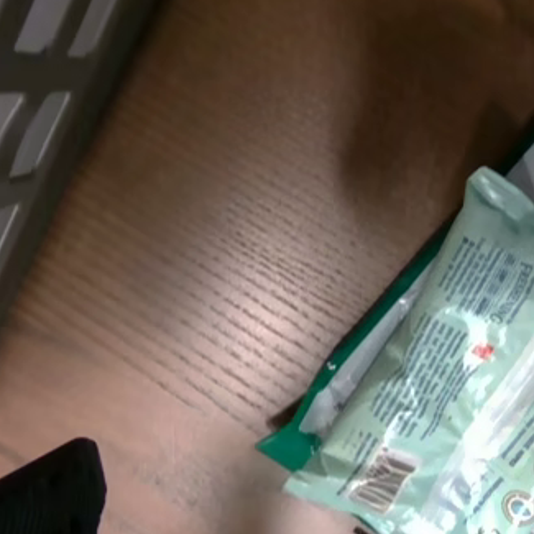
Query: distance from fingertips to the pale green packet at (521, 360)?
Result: roughly 8.9 cm
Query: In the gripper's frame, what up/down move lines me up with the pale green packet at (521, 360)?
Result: 2.1 cm down
